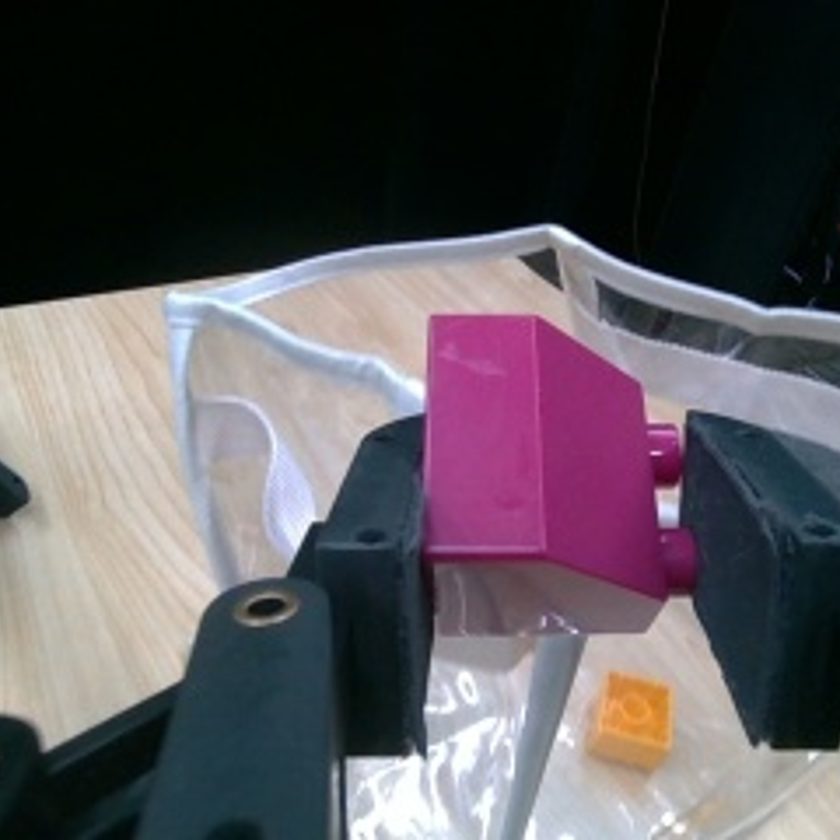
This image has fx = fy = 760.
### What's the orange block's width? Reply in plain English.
1.4 inches wide.

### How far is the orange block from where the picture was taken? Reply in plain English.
Looks like 13.3 inches.

